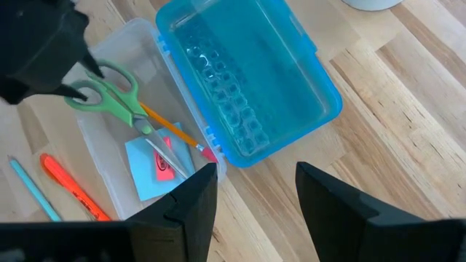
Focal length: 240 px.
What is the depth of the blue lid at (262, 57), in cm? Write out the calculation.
Physical span ≈ 15.5 cm
Endpoints: (183, 97), (307, 35)
Apparent span = √((307 - 183)² + (97 - 35)²) = 139 px
Depth = focal length × physical span / apparent span = 240 × 15.5 / 139 = 26.8 cm
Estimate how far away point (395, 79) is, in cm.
26.6
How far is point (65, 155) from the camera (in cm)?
32.2
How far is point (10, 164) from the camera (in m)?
0.33
